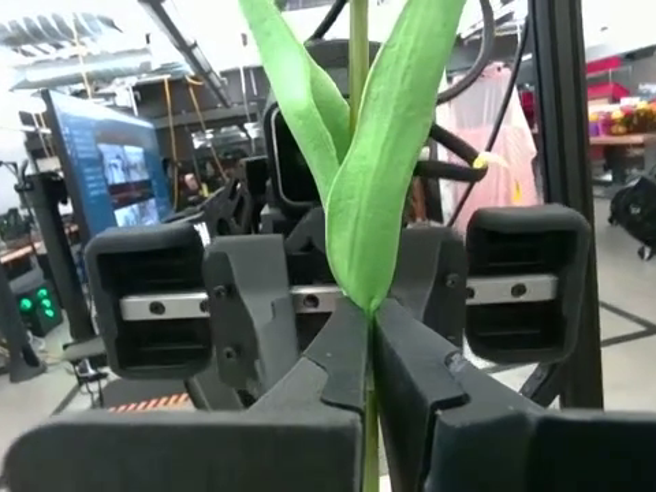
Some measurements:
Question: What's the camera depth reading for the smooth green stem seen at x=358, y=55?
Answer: 0.116 m

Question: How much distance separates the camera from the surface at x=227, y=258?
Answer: 0.151 m

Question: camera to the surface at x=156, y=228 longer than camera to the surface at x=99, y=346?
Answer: No

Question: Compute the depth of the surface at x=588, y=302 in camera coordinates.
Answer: 0.444 m

